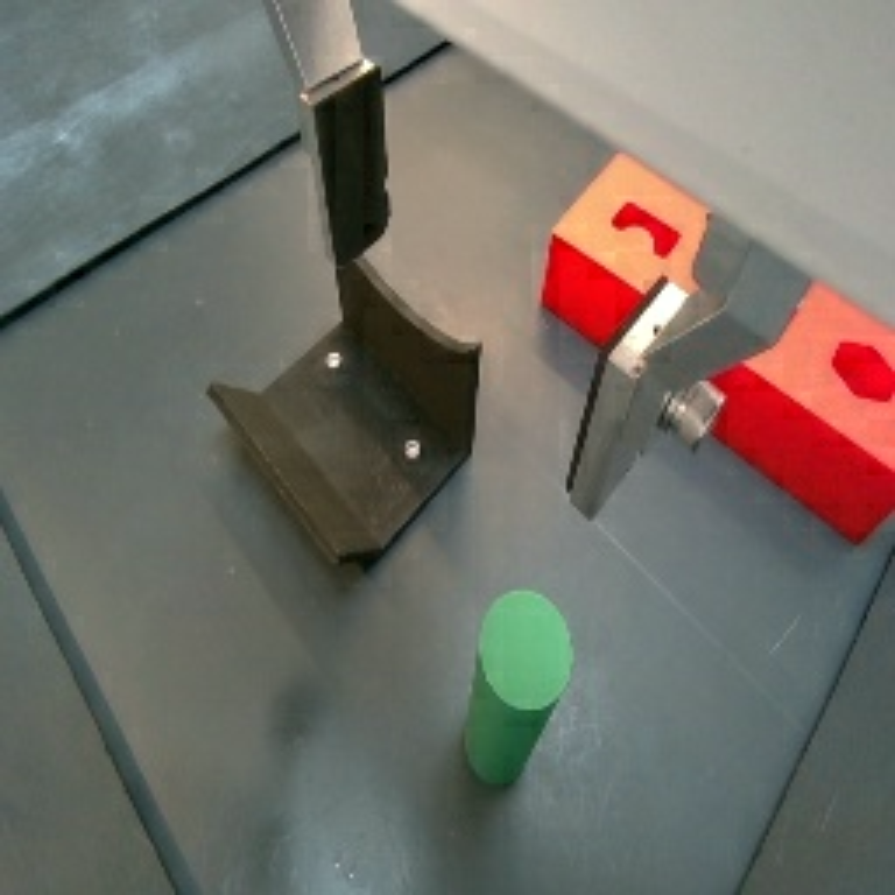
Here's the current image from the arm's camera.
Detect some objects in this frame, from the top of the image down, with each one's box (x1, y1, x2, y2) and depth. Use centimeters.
1. red block: [542, 157, 895, 542], 29.8 cm
2. black plastic bracket: [210, 262, 482, 563], 34.7 cm
3. green cylinder: [465, 591, 573, 787], 18.9 cm

